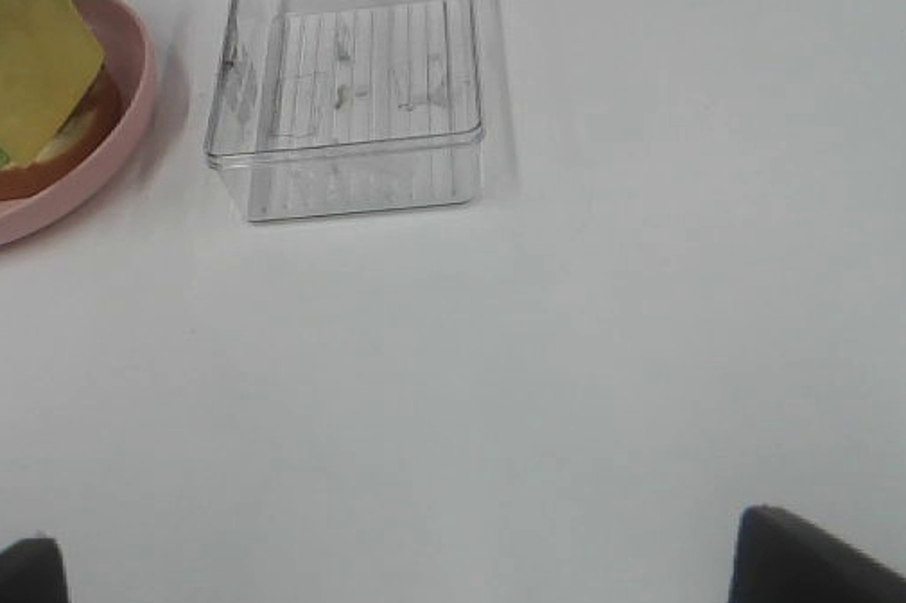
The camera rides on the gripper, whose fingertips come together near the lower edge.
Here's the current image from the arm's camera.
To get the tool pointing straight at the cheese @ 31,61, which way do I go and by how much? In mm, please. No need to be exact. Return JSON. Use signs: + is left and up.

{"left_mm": 165, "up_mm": 48}

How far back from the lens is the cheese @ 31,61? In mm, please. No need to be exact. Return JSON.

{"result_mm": 444}

